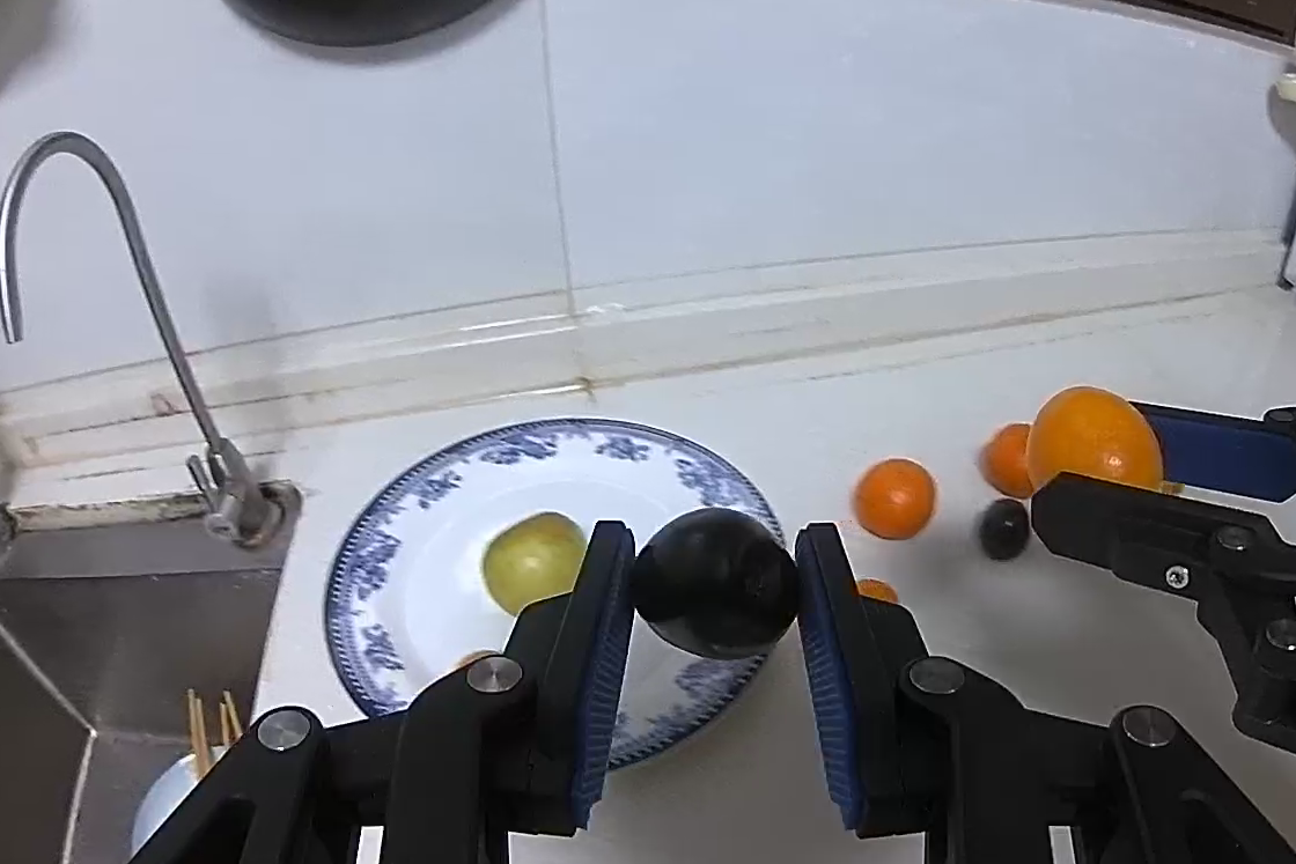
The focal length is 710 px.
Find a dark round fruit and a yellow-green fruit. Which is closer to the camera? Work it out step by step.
Dark round fruit: pixel (719, 586), depth ≈ 10.9 cm
Yellow-green fruit: pixel (532, 560), depth ≈ 28.0 cm
Comparison: 10.9 < 28.0
Closer to the camera: dark round fruit
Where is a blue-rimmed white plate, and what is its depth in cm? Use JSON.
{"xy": [410, 607], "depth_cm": 30.0}
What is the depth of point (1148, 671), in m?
0.260
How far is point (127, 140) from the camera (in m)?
0.308
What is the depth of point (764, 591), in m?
0.111
